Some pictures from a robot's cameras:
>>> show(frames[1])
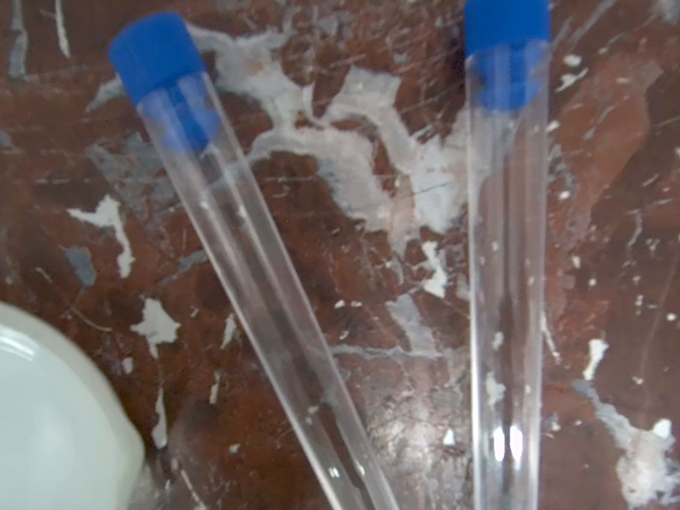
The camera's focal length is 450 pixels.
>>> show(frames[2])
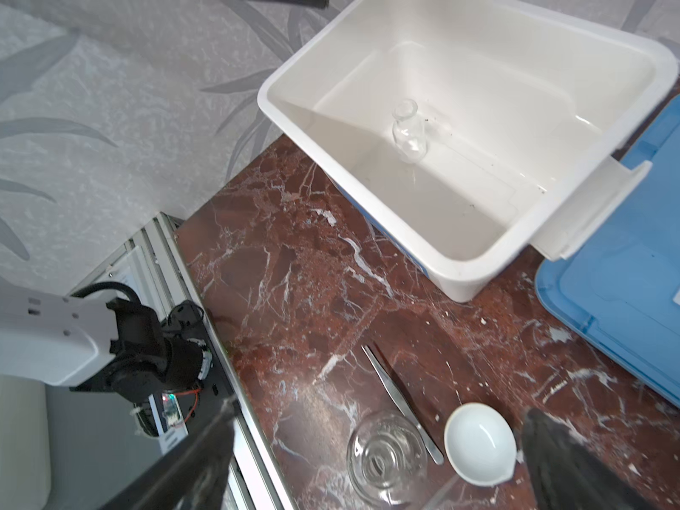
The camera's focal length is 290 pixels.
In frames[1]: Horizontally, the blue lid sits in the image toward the left.
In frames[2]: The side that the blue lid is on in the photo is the right.
